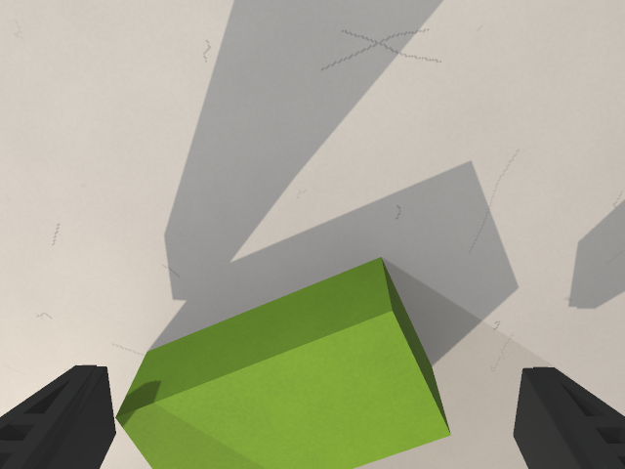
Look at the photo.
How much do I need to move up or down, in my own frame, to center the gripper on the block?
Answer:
0.6 centimetres up
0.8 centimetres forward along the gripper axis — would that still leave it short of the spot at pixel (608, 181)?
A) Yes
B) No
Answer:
A
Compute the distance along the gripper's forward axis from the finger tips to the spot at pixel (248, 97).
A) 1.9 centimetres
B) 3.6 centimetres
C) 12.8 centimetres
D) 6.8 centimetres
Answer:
A
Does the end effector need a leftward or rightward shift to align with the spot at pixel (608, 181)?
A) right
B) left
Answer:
A
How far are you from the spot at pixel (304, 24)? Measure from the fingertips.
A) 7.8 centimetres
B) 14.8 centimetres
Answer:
A
